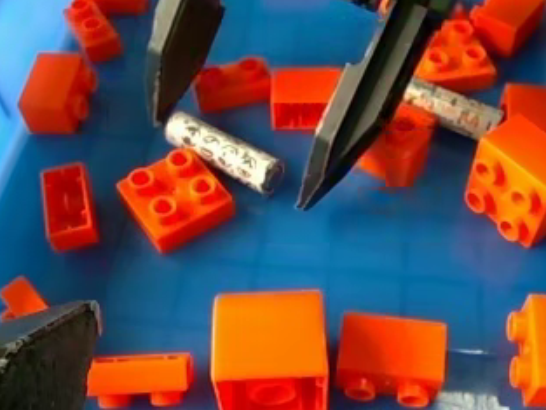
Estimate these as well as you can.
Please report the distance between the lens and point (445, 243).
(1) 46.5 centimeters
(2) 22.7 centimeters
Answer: (2) 22.7 centimeters
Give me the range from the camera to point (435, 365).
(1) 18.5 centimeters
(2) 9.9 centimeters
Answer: (1) 18.5 centimeters
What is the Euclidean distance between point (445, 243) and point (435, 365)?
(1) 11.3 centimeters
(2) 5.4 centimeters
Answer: (2) 5.4 centimeters
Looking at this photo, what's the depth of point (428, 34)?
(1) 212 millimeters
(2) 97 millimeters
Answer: (1) 212 millimeters
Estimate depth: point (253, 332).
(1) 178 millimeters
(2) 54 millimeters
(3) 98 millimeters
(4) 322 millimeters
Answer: (1) 178 millimeters
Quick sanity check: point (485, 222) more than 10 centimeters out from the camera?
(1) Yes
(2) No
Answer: (1) Yes
